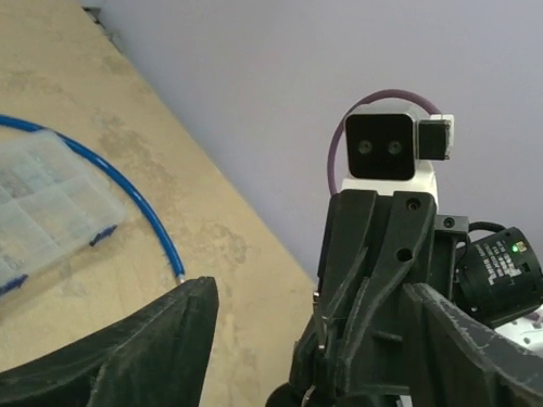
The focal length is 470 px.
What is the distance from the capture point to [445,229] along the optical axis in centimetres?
24.3

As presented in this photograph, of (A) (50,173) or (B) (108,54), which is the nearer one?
(A) (50,173)

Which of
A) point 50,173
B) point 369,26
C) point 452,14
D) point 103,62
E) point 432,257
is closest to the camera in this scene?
point 432,257

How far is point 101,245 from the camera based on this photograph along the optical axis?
57.2 cm

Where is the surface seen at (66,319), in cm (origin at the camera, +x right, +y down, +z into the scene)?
(-20.2, 11.6, 49.0)

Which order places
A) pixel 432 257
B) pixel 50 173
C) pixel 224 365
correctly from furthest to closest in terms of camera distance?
1. pixel 224 365
2. pixel 50 173
3. pixel 432 257

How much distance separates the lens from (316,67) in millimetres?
745

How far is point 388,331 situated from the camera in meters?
0.201

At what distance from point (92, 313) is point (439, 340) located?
1.567 ft

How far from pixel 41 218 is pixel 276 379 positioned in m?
0.337

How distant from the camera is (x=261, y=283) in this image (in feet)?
2.330

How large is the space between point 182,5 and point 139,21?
0.100 meters

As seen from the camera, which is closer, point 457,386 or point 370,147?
point 457,386

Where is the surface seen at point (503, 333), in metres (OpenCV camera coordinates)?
(0.188, 0.106, 0.355)

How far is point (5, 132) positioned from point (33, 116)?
5.5cm

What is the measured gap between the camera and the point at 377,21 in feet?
2.239

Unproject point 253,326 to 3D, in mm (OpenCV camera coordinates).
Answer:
(-23, 168, 643)

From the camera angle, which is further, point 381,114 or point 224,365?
point 224,365

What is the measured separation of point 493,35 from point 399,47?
0.133 m

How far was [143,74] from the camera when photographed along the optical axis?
90.3 cm

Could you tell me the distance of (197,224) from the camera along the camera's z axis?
0.702 meters

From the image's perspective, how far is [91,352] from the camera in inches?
3.53

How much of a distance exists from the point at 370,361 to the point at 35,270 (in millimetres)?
373
